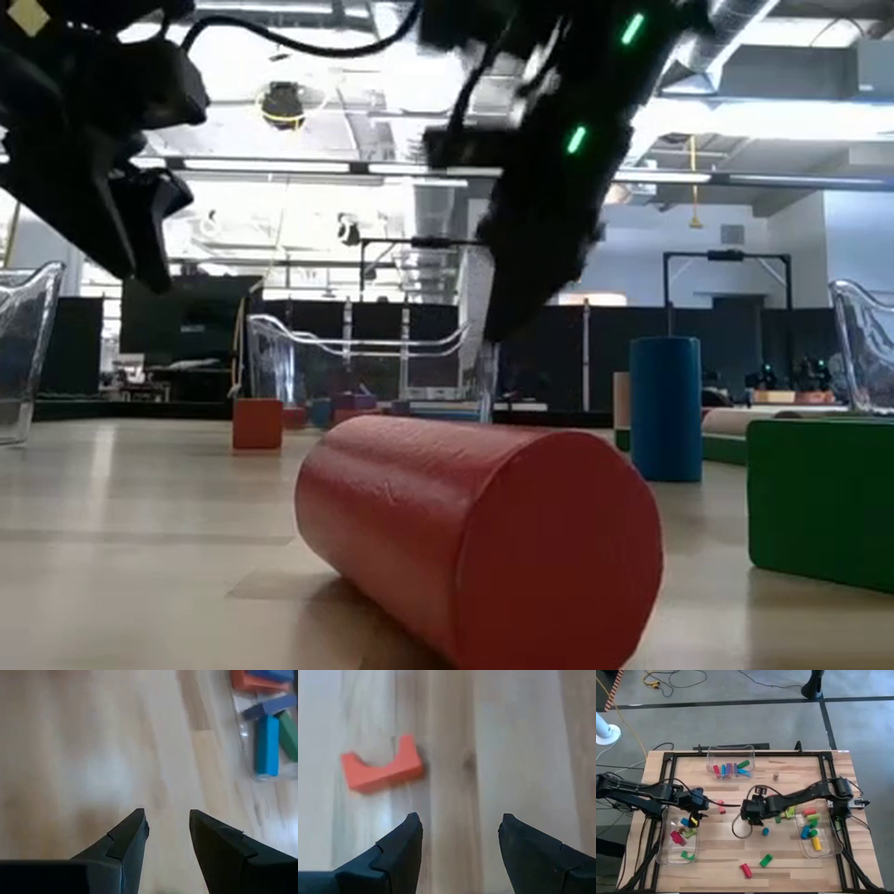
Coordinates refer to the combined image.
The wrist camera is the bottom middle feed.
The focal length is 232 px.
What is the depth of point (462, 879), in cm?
19.5
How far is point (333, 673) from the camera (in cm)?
23.0
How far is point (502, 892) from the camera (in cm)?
19.3
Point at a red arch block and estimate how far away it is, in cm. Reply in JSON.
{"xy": [381, 771], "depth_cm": 18.0}
